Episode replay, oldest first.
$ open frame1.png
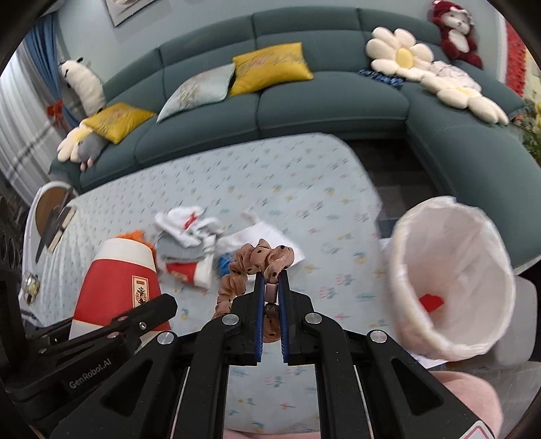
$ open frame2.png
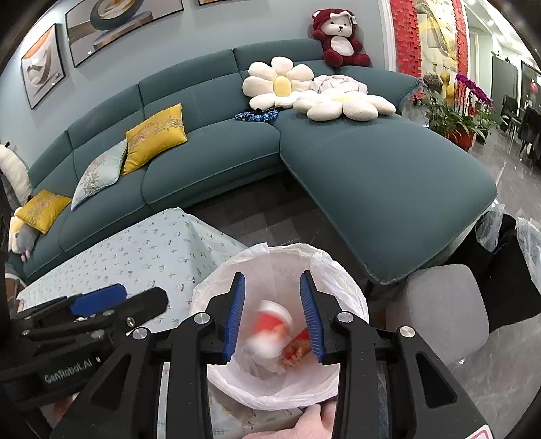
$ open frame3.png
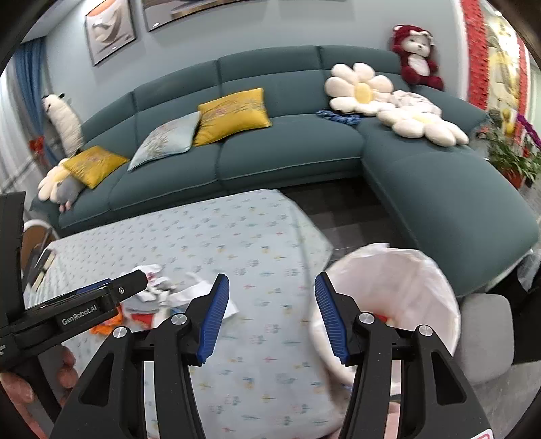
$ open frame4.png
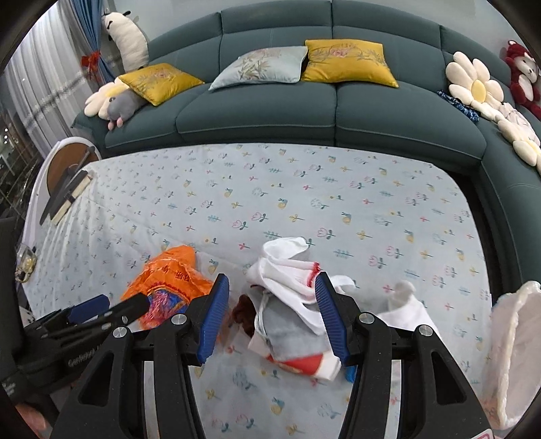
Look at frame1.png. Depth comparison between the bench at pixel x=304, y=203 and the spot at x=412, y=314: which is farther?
The bench at pixel x=304, y=203.
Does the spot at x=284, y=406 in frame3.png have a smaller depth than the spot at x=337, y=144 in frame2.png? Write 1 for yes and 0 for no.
1
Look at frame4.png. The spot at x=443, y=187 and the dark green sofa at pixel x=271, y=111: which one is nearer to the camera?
The spot at x=443, y=187.
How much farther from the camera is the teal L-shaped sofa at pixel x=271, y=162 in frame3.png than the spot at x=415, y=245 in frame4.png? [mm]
648mm.
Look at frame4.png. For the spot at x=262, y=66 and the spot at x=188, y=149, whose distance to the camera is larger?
The spot at x=262, y=66.
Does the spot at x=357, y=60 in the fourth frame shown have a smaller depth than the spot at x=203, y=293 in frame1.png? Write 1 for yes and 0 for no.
0
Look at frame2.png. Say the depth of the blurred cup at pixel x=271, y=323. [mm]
Approx. 336mm.
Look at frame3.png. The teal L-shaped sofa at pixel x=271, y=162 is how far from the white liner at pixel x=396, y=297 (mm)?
Approx. 723mm.
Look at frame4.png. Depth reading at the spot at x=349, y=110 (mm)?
Approx. 630mm.
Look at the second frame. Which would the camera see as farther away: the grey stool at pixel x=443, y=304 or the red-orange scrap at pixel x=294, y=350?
The grey stool.
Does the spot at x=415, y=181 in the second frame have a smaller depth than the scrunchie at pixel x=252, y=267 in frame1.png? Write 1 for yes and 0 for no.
0
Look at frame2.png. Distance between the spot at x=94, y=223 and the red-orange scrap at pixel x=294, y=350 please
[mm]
Approx. 1083mm.
